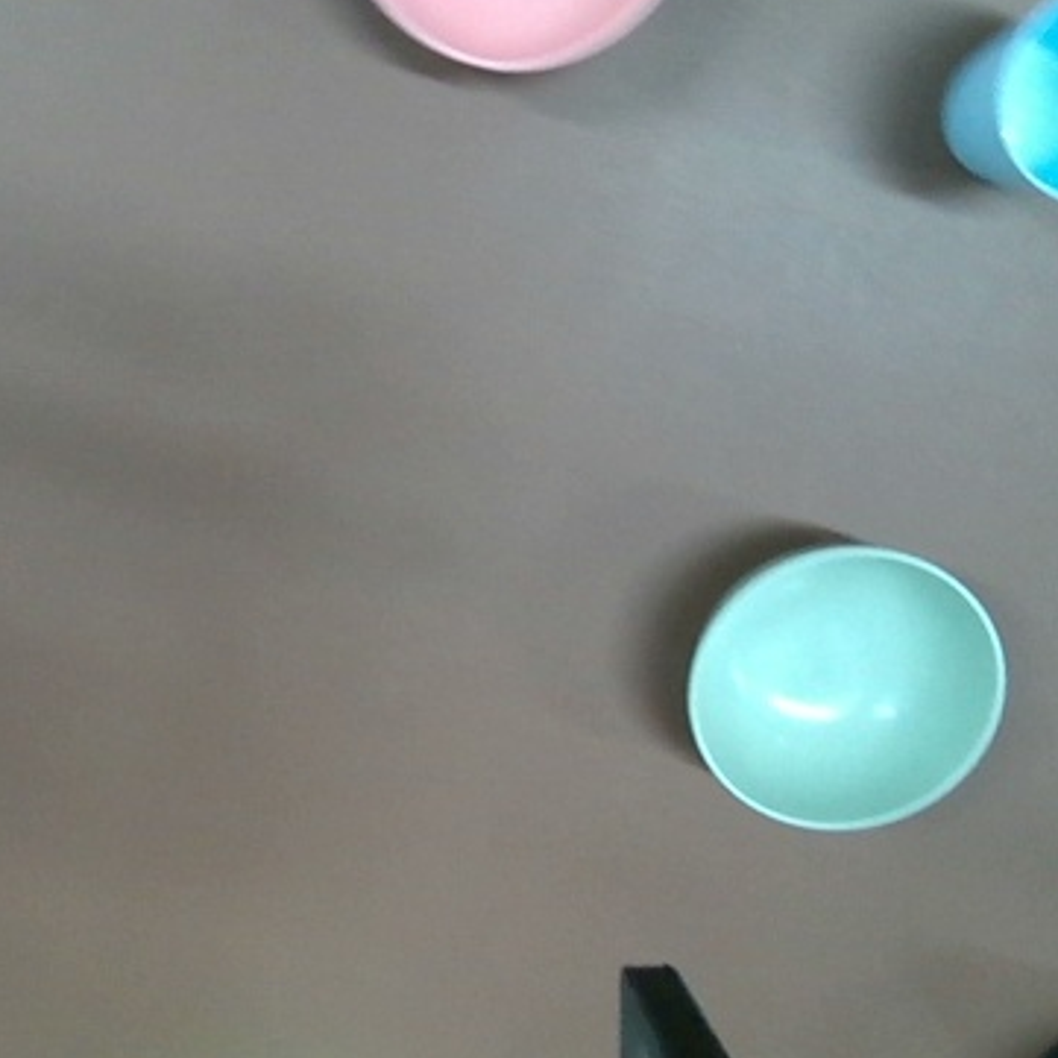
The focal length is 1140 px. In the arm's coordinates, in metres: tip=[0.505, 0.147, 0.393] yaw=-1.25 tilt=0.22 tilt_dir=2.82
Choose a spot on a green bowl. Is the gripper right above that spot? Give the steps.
Green bowl: pixel (848, 675)
Spot straight below the gripper: (443, 457)
Error right in the picture ≈ 0.194 m
Error up in the picture ≈ -0.100 m
Picture right, in the arm's axes = (cos(yaw), sin(yaw)) = (cos(-1.25), sin(-1.25)) = (0.315, -0.949)
Picture up, in the arm's axes = (-sin(yaw), cos(yaw)) = (0.949, 0.315)
Move = error right * picture right + error up * picture up = 0.194 * (0.315, -0.949) + (-0.100) * (0.949, 0.315) = (-0.034, -0.216) m
Goal = tip + move = (0.505, 0.147) + (-0.034, -0.216) = (0.471, -0.069) m
Length of the move = sqrt((-0.034)^2 + (-0.216)^2) = 0.219 m
Lined up (within 0.02 m)? 0.219 >= 0.02, so no
